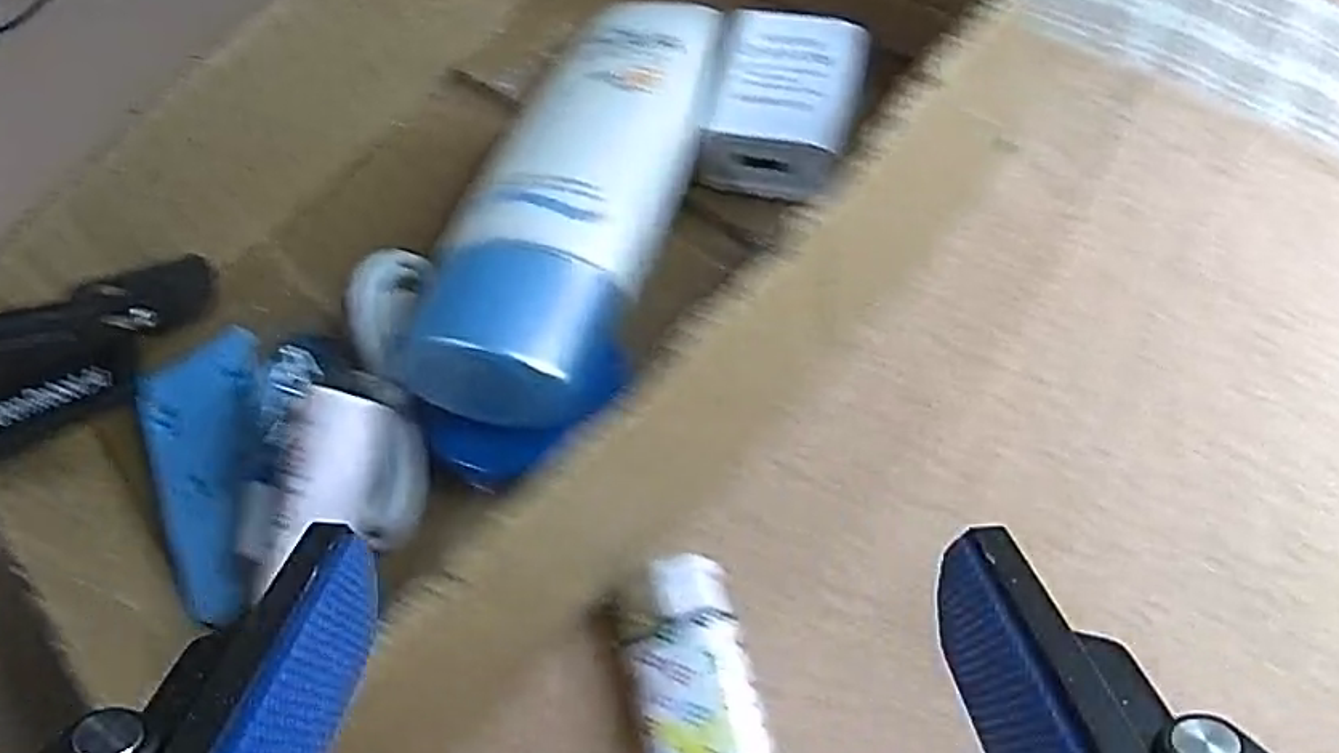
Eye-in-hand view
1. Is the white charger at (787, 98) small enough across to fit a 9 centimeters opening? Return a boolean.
True
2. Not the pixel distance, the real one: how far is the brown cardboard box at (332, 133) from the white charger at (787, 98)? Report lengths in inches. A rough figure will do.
6
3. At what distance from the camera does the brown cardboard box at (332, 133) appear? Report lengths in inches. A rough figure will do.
12
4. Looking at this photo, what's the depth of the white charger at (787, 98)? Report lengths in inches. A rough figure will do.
10
